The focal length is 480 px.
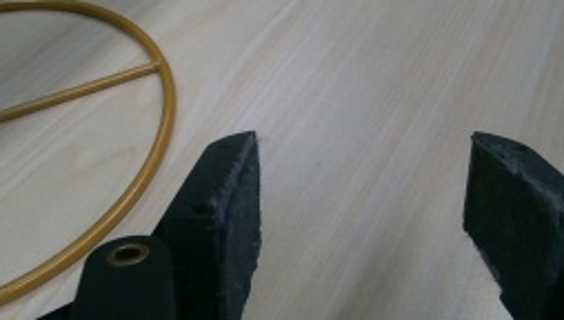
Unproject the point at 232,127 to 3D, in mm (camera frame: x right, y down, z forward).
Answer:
(-20, -13, 198)

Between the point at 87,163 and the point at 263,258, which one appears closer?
the point at 263,258

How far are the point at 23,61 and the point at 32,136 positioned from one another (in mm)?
46

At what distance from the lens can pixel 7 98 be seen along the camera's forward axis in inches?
8.39

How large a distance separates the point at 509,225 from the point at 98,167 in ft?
0.507

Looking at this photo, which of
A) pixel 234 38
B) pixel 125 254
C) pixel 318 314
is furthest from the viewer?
pixel 234 38

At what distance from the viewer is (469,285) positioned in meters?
0.155

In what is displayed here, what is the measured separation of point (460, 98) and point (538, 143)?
0.118ft

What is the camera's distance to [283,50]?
0.222 meters

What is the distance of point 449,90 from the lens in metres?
0.203

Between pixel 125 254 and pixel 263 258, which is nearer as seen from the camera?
pixel 125 254

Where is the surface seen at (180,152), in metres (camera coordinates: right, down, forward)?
(-0.039, -0.003, 0.193)

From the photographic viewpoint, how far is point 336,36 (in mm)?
226

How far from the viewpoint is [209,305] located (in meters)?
0.077

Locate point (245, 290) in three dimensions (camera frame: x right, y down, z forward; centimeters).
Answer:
(-0.6, 2.3, 8.9)

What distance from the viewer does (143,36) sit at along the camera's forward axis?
22.7 cm

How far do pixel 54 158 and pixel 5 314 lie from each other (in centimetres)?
6.0

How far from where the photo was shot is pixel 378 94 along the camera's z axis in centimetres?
20.4

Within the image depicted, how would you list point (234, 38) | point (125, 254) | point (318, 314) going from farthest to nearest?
point (234, 38)
point (318, 314)
point (125, 254)

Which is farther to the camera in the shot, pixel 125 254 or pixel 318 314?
pixel 318 314

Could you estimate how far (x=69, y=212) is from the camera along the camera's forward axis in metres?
0.181

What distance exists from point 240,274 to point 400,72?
0.151 meters

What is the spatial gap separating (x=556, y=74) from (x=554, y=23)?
36 millimetres
